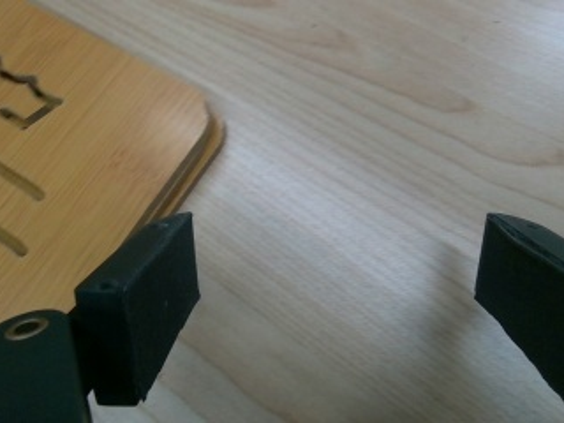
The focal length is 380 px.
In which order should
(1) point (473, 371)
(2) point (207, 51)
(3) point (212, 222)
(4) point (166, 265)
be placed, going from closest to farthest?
(4) point (166, 265), (1) point (473, 371), (3) point (212, 222), (2) point (207, 51)

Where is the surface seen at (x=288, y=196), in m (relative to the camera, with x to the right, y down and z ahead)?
(0.002, -0.005, 0.121)

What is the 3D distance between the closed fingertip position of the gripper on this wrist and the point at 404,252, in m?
0.02

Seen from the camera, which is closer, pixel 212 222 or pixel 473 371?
pixel 473 371

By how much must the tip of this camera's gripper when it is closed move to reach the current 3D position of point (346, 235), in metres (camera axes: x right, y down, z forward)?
(0.004, 0.001, 0.004)

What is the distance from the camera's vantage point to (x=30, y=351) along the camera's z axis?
0.184 ft

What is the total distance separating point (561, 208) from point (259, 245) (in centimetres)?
9.2

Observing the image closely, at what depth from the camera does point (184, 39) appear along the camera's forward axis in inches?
5.67

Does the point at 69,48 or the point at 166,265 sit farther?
the point at 69,48

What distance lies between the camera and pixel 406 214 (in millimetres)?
115

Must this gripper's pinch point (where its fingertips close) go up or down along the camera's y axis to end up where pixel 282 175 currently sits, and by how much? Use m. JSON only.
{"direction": "up", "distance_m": 0.018}

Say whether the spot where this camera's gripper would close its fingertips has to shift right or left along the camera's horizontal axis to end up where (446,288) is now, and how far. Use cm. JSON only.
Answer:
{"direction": "right", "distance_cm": 3.2}

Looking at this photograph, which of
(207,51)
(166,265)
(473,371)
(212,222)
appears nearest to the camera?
(166,265)

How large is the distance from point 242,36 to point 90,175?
0.238 feet

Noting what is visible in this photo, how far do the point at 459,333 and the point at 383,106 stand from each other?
0.246 feet

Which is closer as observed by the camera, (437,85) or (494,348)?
(494,348)

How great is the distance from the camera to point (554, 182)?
11.3cm

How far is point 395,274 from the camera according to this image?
0.362 ft

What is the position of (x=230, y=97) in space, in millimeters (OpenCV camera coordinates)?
(-18, -40, 134)

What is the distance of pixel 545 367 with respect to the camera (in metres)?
0.07

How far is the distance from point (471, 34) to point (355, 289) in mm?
101

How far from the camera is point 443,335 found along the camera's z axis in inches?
4.08

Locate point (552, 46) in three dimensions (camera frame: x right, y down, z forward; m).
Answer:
(0.095, -0.058, 0.128)

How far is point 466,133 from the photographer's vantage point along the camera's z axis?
121mm

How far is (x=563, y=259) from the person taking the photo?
0.210 ft

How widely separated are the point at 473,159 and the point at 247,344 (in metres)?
0.09

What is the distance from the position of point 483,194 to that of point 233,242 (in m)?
0.08
